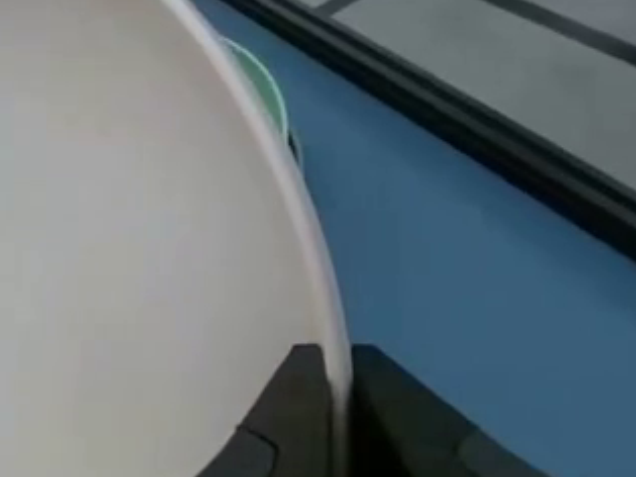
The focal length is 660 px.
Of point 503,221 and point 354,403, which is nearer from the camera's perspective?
point 354,403

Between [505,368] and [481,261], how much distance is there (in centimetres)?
5.8

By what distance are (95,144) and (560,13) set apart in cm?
213.2

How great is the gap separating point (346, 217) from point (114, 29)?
0.233 meters

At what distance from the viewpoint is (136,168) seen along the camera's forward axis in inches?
4.81

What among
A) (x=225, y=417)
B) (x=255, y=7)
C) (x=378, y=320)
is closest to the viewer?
(x=225, y=417)

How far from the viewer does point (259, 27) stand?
1.579 ft

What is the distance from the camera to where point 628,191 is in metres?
0.325

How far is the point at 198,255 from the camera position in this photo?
0.385 feet

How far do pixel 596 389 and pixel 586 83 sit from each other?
1687 millimetres

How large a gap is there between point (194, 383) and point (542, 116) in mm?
1731

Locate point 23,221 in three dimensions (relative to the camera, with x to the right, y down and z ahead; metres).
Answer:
(-0.063, -0.004, 0.137)

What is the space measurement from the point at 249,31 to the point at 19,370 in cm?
38.0

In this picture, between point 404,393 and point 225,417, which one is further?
point 225,417

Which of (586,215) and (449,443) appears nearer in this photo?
(449,443)

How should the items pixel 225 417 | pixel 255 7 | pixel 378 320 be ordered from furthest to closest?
pixel 255 7, pixel 378 320, pixel 225 417

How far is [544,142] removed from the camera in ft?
1.146

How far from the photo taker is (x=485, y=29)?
199.9 centimetres

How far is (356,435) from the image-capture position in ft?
0.292

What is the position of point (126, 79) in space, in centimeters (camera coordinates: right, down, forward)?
(-3.5, -2.9, 11.9)

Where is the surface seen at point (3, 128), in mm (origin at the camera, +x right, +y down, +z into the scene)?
(-66, -23, 135)

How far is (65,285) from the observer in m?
0.135

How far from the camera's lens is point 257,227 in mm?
108
